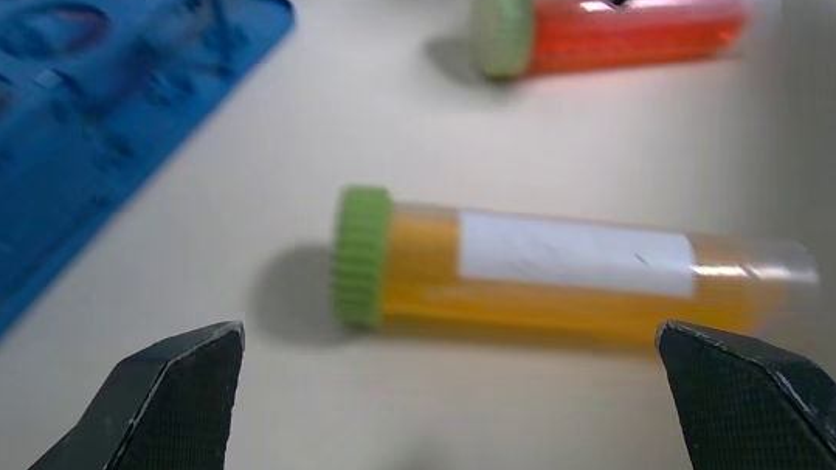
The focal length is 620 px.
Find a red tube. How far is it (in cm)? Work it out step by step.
Position in the image: (621, 25)
Opposite edges: (470, 26), (743, 26)
Size in pixels = 743 − 470 = 273 px
True size ≈ 10.5 cm
Distance = focal length × true size ÷ size in pixels = 620 × 10.5 ÷ 273 = 23.8 cm
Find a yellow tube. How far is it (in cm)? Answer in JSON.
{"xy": [565, 273], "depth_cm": 14.5}
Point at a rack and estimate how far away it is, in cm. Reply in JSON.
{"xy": [39, 131], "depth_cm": 15.1}
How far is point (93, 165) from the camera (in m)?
0.170
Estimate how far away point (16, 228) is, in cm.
15.3
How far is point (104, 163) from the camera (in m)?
0.179
